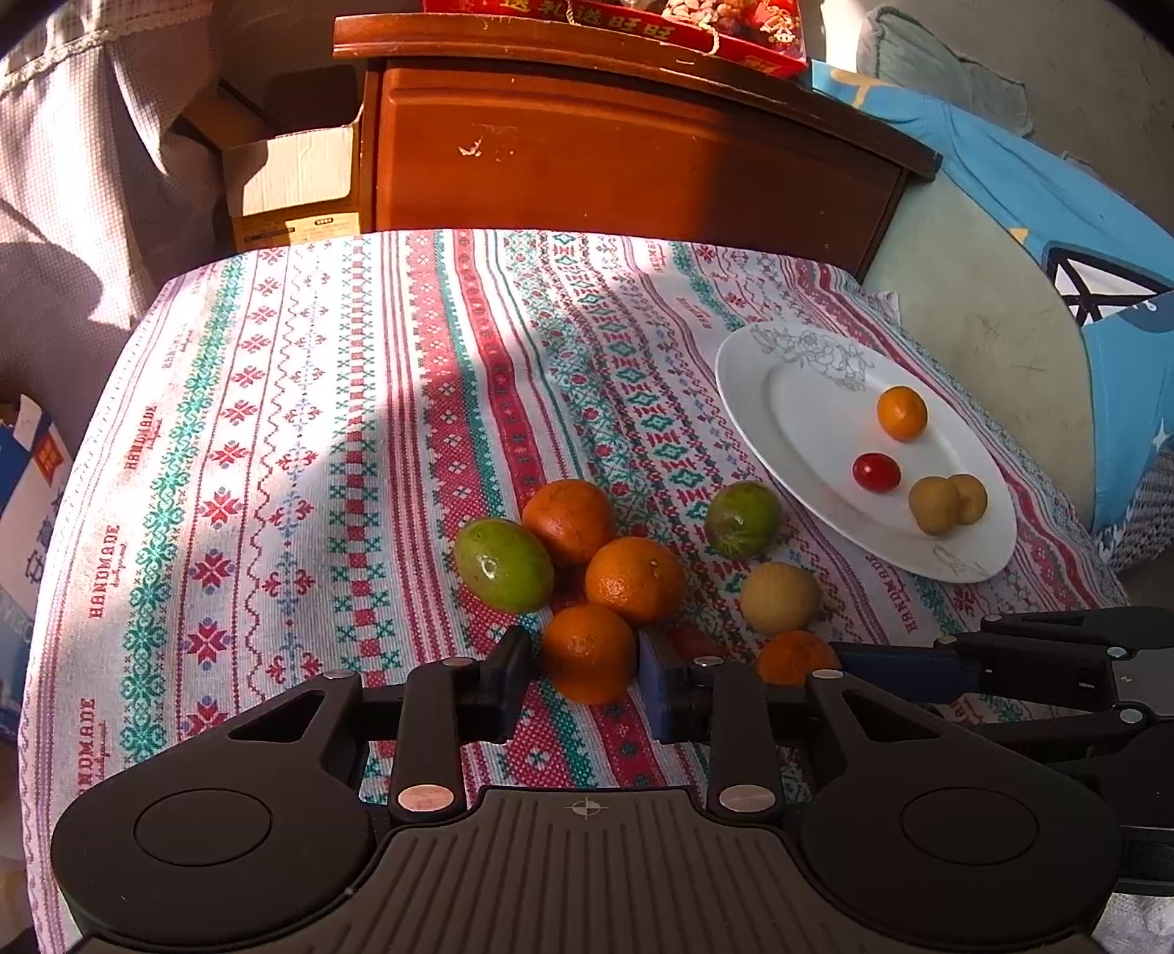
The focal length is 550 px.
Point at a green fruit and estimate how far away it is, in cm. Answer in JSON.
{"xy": [503, 561], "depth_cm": 16.4}
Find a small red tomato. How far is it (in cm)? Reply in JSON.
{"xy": [874, 472], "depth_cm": 24.0}
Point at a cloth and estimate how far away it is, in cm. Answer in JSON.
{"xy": [303, 422], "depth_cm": 21.1}
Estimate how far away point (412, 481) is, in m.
0.204
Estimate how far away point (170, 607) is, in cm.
14.4
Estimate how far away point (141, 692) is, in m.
0.123
